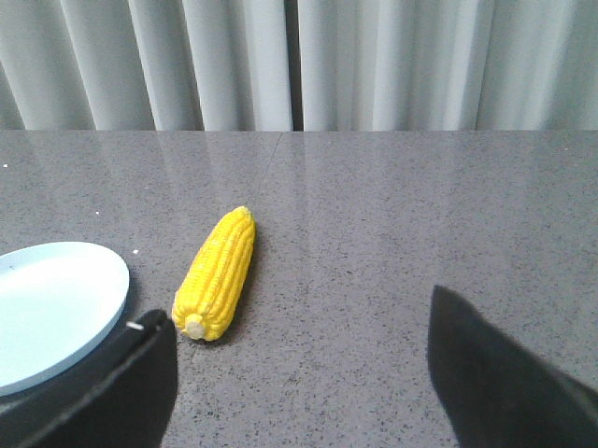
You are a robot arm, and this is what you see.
How wide is the corn where the fingers would close on it?
The corn: about 4.7 centimetres.
What's the range from the camera to the corn?
I'd say 36.4 centimetres.
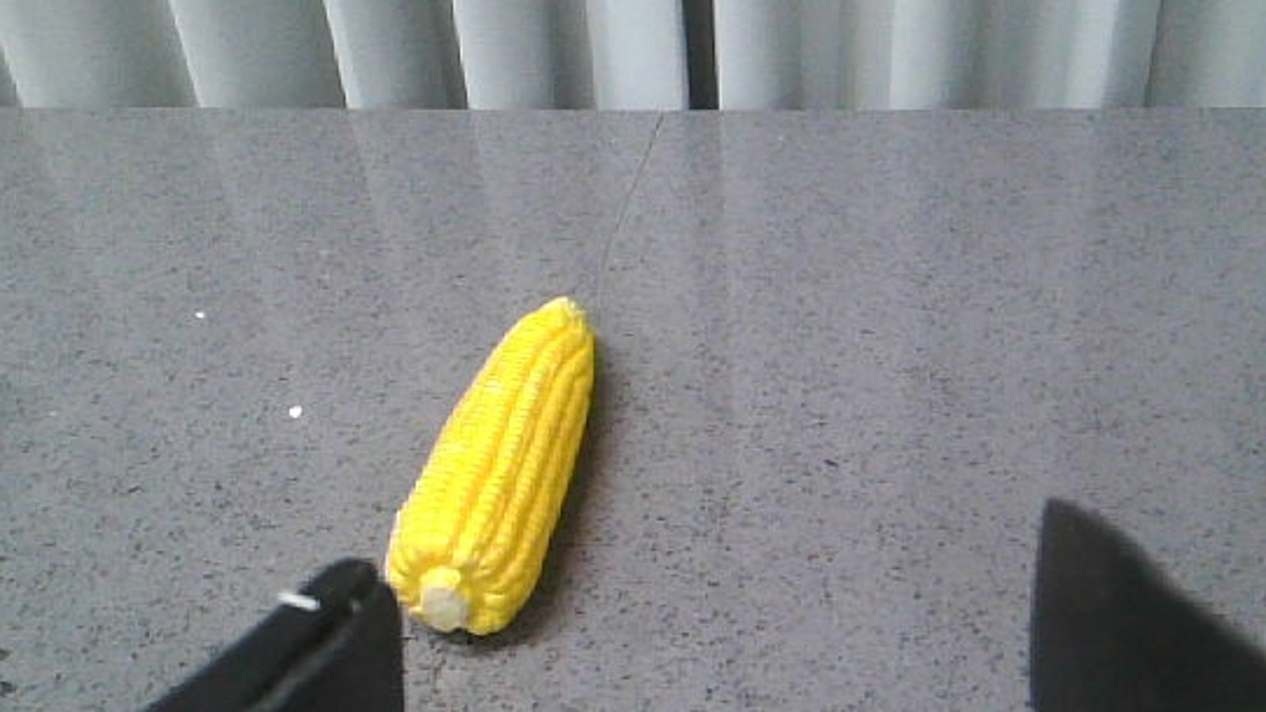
What's the range from the camera to the corn?
I'd say 36.0 centimetres.
